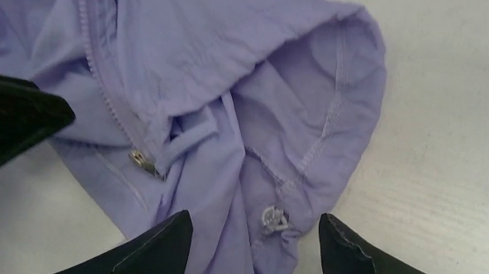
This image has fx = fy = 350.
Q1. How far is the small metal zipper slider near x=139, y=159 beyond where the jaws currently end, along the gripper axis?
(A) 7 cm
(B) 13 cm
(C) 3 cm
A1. (A)

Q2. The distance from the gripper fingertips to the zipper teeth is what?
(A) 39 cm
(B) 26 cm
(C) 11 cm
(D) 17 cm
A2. (D)

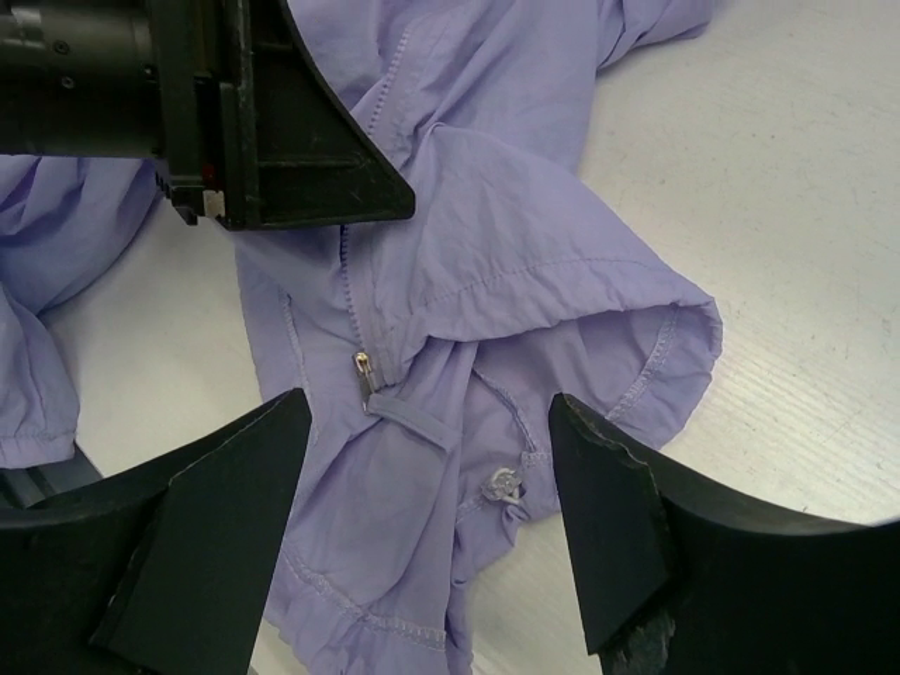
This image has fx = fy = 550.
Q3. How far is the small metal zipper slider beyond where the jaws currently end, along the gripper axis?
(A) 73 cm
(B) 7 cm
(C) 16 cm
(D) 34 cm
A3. (B)

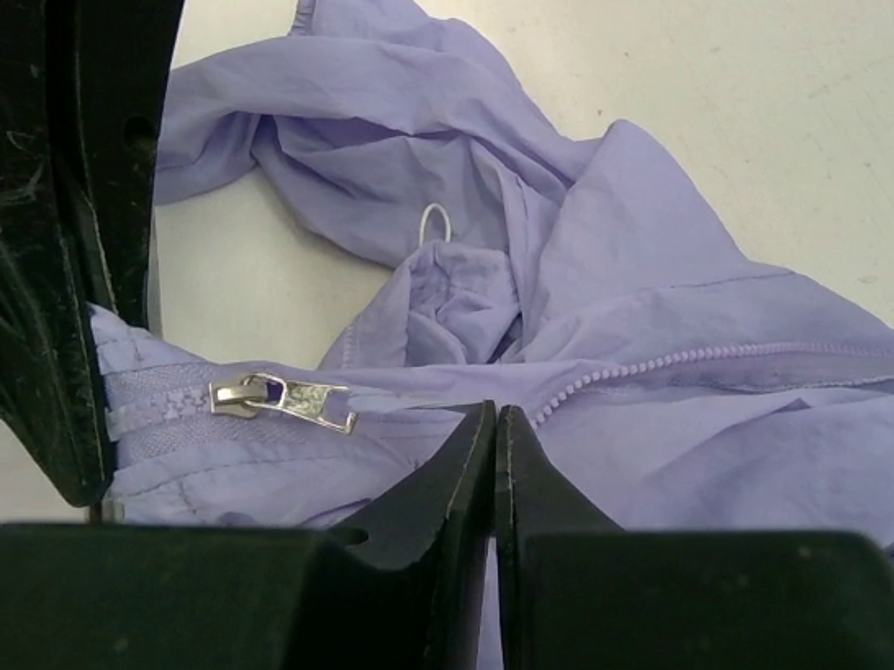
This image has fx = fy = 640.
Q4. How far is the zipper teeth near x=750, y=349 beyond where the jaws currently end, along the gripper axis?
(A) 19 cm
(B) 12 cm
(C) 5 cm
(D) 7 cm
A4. (D)

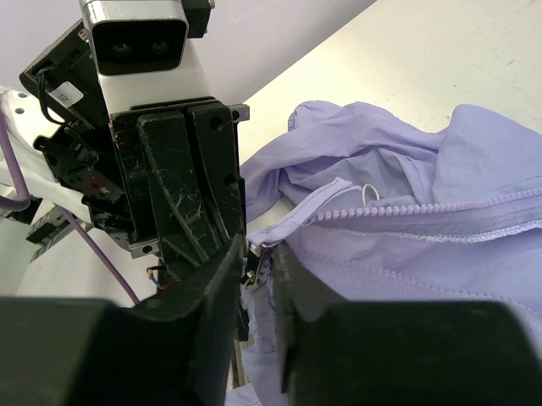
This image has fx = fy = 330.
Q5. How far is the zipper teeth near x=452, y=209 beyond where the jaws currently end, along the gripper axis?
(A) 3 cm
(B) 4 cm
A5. (B)

